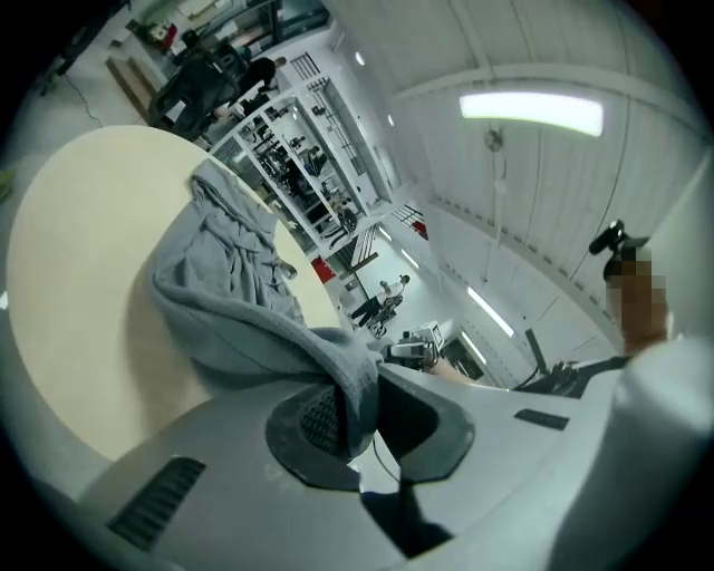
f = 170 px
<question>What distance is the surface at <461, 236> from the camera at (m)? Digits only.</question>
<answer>2.98</answer>
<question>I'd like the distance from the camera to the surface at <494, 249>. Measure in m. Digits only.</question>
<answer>2.25</answer>
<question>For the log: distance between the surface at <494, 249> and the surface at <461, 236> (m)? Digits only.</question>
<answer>0.84</answer>
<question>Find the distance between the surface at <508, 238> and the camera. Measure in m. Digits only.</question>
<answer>1.81</answer>
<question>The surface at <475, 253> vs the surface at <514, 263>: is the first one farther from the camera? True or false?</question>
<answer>true</answer>
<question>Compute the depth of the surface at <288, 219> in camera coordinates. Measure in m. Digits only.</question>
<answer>2.05</answer>
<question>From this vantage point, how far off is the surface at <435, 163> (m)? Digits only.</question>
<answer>2.30</answer>
